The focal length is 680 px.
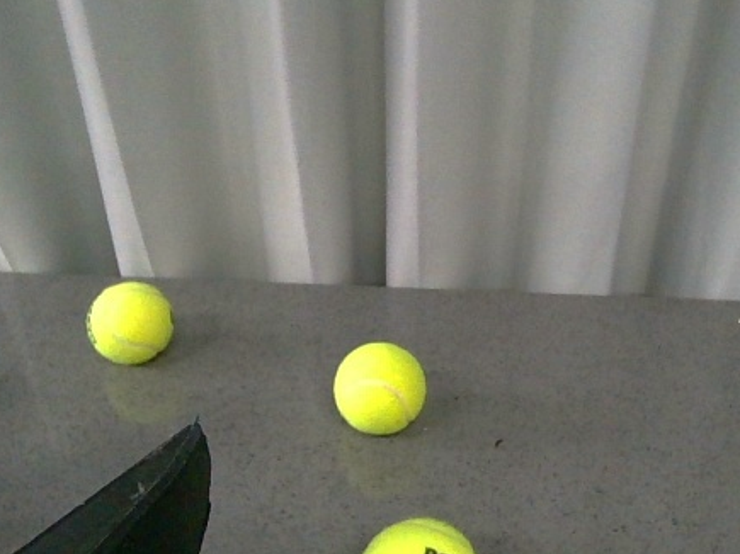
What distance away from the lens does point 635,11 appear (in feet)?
1.79

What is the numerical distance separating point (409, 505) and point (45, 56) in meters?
0.53

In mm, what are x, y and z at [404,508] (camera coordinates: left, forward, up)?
(-23, 442, -153)

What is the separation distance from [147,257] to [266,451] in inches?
12.02

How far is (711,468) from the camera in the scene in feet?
1.52

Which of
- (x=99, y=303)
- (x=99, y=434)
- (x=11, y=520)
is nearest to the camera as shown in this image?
(x=11, y=520)

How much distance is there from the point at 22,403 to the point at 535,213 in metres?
0.49

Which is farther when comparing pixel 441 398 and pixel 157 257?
pixel 157 257

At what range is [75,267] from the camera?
0.78 m

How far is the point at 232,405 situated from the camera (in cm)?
54.5

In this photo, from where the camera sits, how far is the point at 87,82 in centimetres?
61.2

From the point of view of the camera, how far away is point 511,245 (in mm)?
718

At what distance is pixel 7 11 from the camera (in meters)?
0.64

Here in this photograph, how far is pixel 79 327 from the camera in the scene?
2.147 ft

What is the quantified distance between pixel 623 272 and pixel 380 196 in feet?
0.89

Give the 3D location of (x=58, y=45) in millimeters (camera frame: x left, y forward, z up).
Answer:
(281, 642, 210)

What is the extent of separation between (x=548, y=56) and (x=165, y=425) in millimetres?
453

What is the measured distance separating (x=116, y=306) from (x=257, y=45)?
25.3 cm

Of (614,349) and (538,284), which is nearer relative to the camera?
(614,349)

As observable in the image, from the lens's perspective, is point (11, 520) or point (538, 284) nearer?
point (11, 520)

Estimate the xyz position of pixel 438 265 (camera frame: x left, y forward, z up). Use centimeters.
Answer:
(-7.1, 70.1, 1.1)

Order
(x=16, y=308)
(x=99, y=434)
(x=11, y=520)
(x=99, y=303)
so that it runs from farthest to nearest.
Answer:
(x=16, y=308) > (x=99, y=303) > (x=99, y=434) > (x=11, y=520)

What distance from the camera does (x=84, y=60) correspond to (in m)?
0.60
